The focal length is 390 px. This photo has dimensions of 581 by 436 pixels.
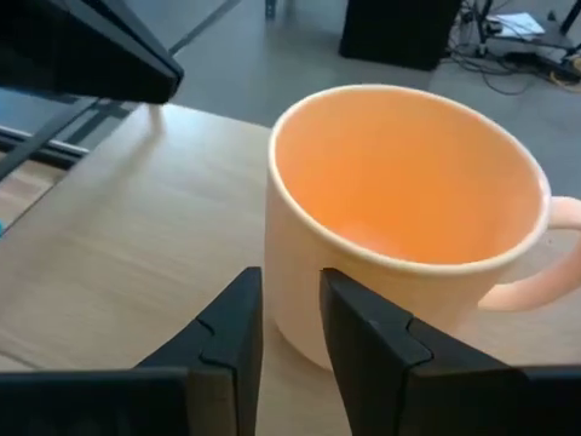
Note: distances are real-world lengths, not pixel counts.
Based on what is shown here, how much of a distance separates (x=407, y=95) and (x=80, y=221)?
0.18 metres

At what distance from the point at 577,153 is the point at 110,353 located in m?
2.35

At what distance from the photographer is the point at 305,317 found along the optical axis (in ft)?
0.45

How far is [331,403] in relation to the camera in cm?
16.1

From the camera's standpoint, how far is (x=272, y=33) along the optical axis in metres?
2.68

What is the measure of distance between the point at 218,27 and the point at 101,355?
2919 mm

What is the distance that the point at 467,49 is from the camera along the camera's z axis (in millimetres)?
2538

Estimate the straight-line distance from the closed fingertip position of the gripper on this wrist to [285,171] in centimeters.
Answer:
4.6

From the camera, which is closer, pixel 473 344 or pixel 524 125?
pixel 473 344

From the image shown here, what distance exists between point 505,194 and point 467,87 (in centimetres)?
249.7

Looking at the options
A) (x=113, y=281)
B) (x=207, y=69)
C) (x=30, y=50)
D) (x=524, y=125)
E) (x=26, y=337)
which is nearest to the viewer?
(x=30, y=50)

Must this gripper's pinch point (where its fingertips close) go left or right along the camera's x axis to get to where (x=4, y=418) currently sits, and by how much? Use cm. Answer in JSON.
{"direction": "left", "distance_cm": 2.9}

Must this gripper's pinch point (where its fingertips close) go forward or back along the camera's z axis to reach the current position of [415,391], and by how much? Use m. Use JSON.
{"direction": "back", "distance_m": 0.049}

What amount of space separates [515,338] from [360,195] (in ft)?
0.33

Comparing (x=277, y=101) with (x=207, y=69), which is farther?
(x=207, y=69)

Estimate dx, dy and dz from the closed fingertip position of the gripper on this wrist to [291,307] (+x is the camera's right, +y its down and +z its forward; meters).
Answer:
(-0.003, 0.013, 0.030)

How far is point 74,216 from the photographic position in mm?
213

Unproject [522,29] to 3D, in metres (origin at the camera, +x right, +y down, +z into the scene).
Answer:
(1.467, -1.196, 2.591)

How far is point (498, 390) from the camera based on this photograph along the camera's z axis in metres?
0.04

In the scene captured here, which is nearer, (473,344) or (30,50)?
(30,50)

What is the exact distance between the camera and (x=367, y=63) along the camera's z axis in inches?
96.86

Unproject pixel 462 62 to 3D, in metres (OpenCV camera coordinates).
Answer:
(1.068, -0.969, 2.520)

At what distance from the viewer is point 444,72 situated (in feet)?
7.97

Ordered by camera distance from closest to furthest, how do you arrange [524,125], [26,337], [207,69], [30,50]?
[30,50] < [26,337] < [524,125] < [207,69]

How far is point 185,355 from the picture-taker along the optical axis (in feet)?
0.20

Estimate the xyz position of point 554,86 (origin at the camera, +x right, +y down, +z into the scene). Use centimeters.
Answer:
(153.2, -76.4, 238.4)

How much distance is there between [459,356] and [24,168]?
0.51 m
